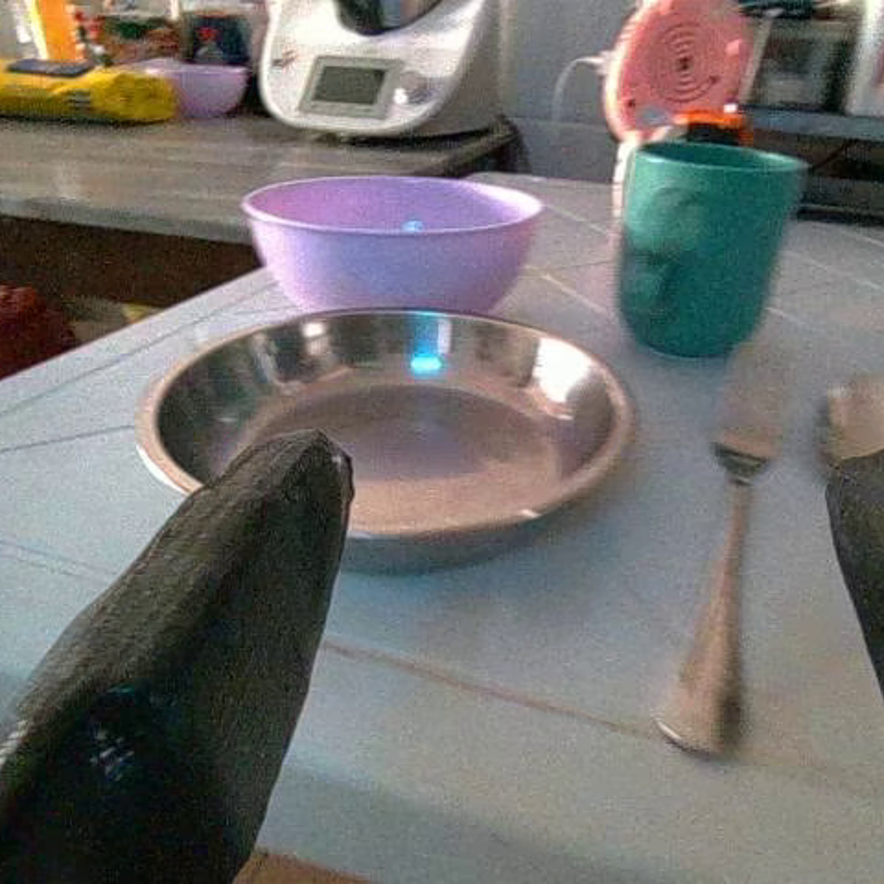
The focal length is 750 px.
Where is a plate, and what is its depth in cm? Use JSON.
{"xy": [477, 424], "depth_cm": 28.5}
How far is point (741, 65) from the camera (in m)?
0.718
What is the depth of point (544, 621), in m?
0.196
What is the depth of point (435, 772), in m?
0.153
